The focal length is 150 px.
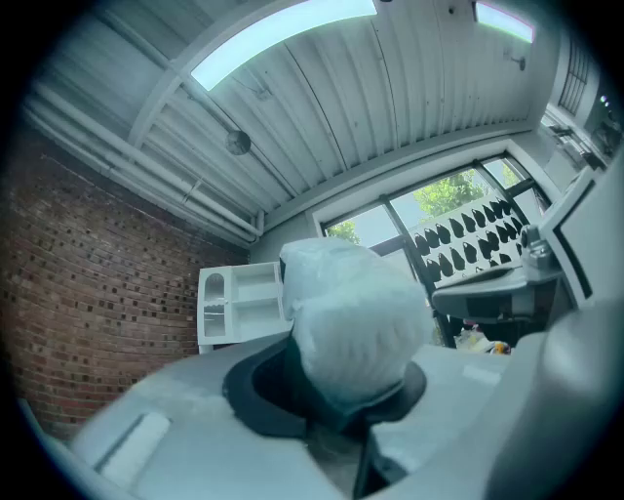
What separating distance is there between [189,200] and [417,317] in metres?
1.76

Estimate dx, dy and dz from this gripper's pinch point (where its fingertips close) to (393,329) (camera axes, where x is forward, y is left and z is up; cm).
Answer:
(-4.5, -3.1, 1.4)

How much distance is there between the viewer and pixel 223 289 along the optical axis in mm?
1089

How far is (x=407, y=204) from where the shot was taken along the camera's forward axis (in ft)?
5.47

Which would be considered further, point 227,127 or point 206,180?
point 206,180

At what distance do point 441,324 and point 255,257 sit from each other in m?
2.40

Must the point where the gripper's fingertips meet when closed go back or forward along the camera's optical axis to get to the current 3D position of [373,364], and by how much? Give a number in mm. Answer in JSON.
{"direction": "back", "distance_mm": 47}

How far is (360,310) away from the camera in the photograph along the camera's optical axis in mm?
69

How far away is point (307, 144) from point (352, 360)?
1.70 meters

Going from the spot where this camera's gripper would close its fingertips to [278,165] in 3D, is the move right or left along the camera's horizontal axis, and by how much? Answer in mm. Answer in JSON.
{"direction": "left", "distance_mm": 425}

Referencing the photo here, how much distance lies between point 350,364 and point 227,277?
133.3 cm

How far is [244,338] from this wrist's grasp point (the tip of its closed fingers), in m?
1.41

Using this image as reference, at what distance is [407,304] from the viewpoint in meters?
0.07

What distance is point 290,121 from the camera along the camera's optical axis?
1.09m

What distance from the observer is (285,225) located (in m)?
2.00

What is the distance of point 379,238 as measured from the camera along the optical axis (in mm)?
1743

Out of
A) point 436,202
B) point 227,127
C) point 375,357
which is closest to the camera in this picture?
point 375,357

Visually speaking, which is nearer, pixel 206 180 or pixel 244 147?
pixel 244 147

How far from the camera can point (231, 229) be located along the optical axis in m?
1.61

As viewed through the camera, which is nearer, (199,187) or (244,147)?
(244,147)

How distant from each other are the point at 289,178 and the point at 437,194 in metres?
1.90

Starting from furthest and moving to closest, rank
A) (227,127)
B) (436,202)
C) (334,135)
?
1. (436,202)
2. (334,135)
3. (227,127)

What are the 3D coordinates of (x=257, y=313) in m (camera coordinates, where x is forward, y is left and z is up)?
(1.275, 0.543, -0.573)

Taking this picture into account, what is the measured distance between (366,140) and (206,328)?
236.7cm

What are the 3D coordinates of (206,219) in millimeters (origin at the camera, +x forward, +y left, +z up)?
(1417, 1232, 379)

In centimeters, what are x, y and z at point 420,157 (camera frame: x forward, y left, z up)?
(141.0, -129.5, 117.8)

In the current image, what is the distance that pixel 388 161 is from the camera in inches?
58.20
